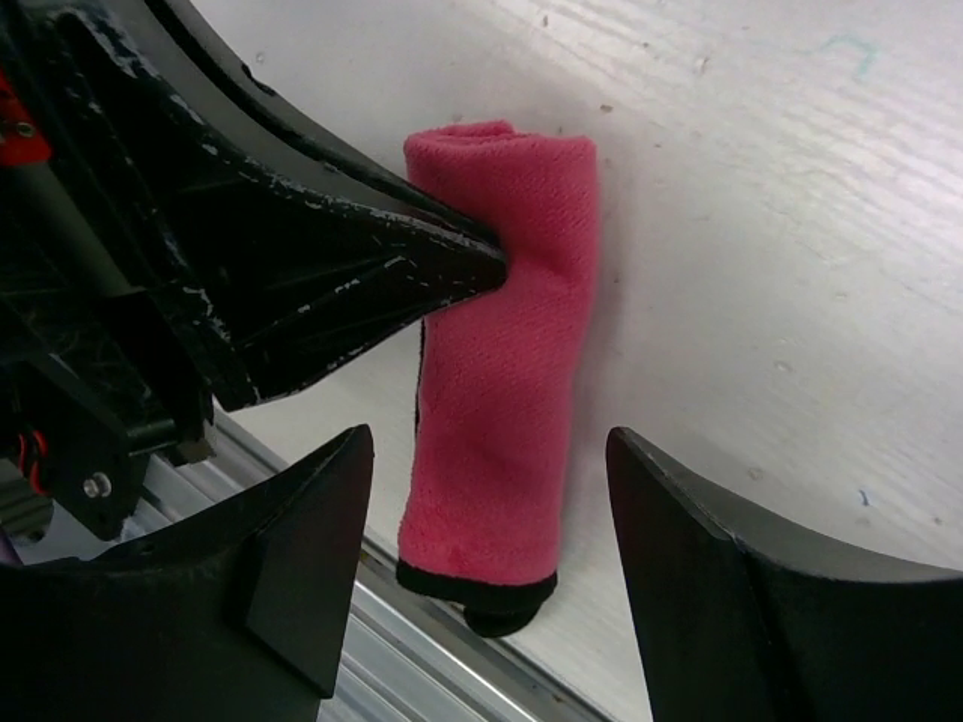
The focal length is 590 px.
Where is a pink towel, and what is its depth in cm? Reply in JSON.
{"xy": [479, 542], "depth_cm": 18.5}
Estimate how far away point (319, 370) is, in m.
0.159
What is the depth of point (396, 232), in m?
0.145
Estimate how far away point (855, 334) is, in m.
0.168
